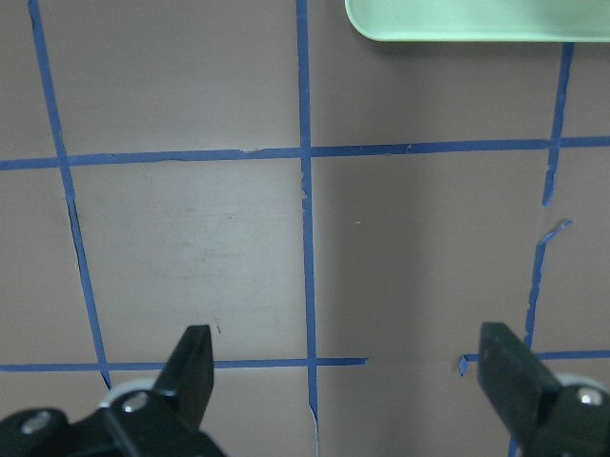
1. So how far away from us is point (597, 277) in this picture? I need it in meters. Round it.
0.47 m
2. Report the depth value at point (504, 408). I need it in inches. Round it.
5 in
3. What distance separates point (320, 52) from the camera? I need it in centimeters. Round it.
40 cm
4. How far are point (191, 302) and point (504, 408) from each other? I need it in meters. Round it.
0.40 m
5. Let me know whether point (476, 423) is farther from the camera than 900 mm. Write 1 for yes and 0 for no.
0
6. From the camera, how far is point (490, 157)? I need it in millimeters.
430 mm
